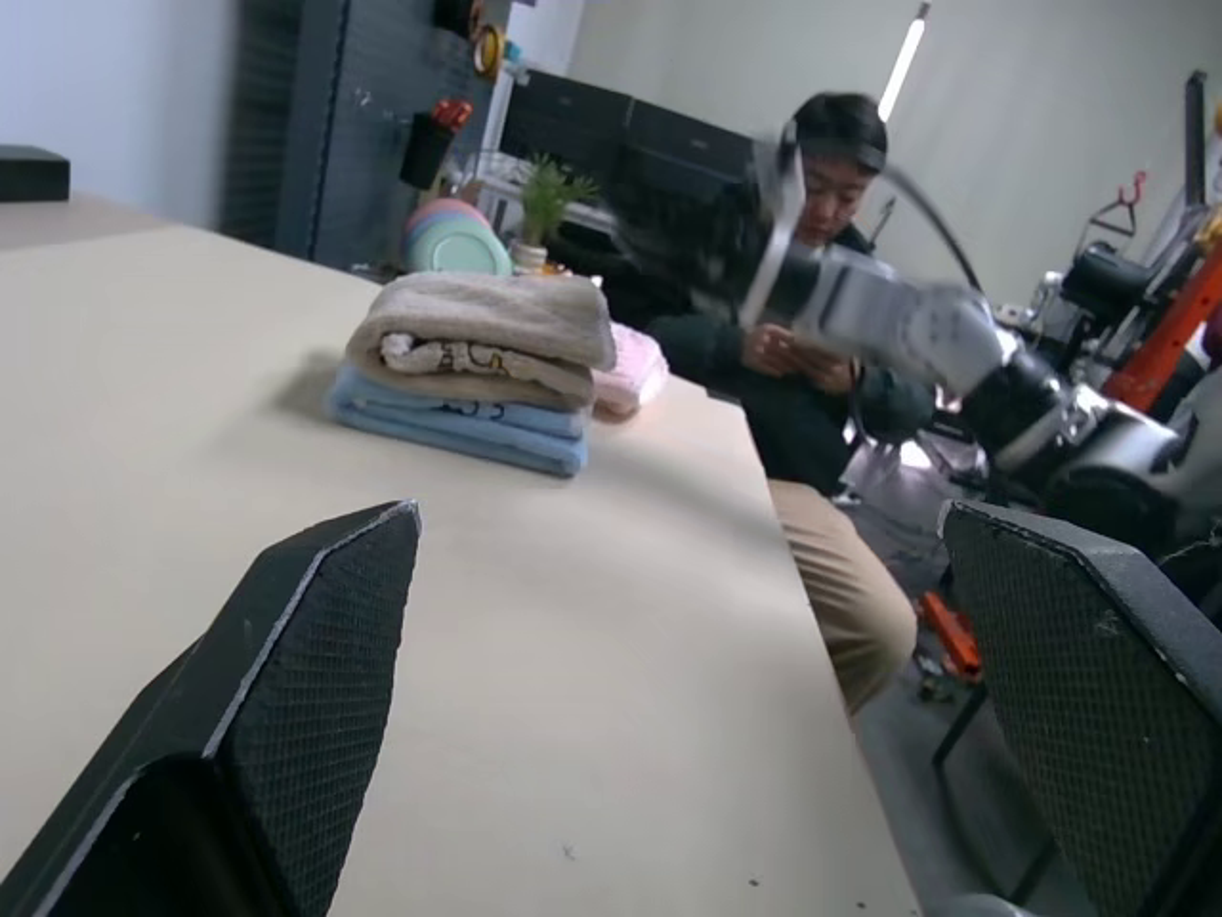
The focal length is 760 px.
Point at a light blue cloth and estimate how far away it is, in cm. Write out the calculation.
Location: (516, 434)
Edge pixels: (329, 395), (587, 447)
Span in pixels = √((587 − 329)² + (447 − 395)²) = 263 px
True span ≈ 16.2 cm
Distance from the camera = focal length × true span ÷ span in pixels = 760 × 16.2 ÷ 263 = 46.8 cm
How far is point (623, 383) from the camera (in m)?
0.62
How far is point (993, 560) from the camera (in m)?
0.09
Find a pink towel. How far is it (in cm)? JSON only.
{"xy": [634, 383], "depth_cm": 62.1}
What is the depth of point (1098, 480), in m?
0.38
